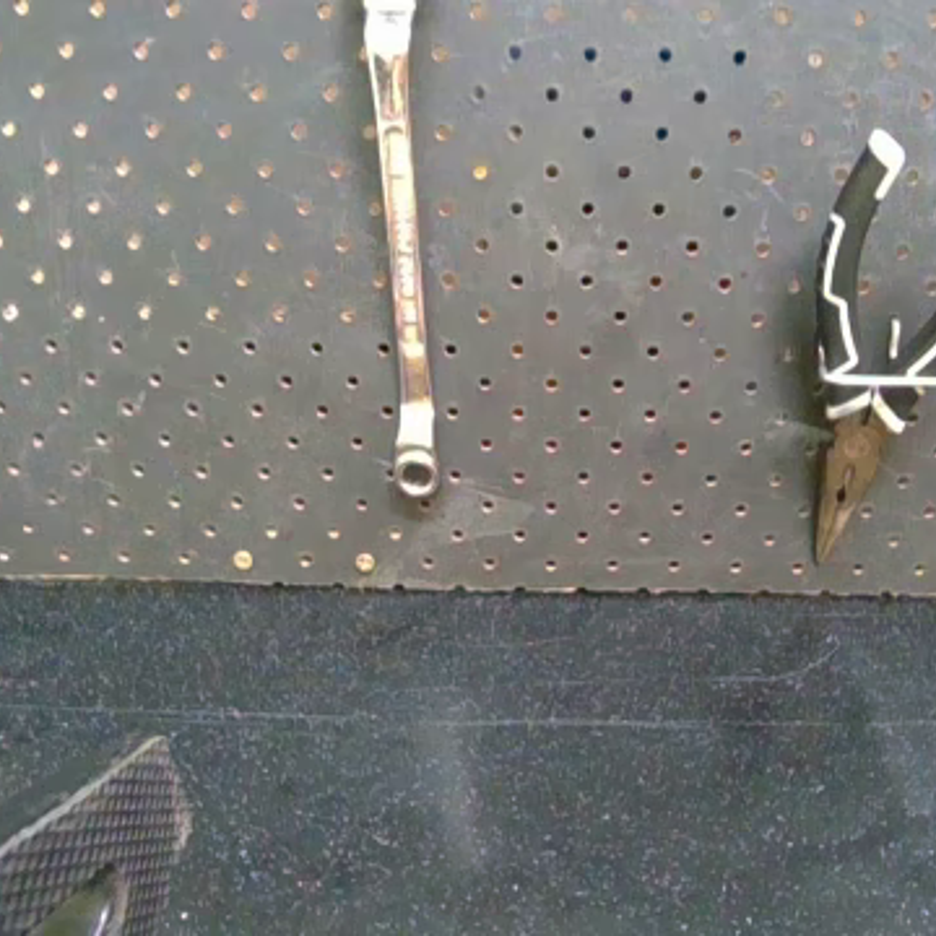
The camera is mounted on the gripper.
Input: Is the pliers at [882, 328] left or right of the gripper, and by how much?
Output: Right 10.4 cm.
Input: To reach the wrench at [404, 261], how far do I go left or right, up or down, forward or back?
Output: Left 7.5 cm, up 0.4 cm, forward 23.7 cm.
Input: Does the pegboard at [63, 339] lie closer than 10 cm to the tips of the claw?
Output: No.
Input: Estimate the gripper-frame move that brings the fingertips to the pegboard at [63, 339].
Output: Left 21.2 cm, down 2.6 cm, forward 23.2 cm.
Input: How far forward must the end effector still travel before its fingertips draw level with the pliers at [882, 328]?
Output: 24.6 cm.
